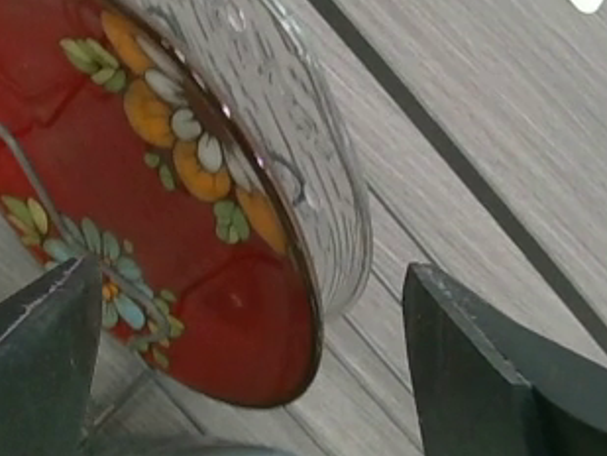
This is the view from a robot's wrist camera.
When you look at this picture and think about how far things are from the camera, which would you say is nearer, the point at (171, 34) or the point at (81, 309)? The point at (81, 309).
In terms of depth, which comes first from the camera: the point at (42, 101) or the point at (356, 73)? The point at (42, 101).
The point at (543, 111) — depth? 16.7 inches.
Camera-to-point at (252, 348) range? 8.7 inches.
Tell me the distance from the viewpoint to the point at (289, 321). 7.8 inches.
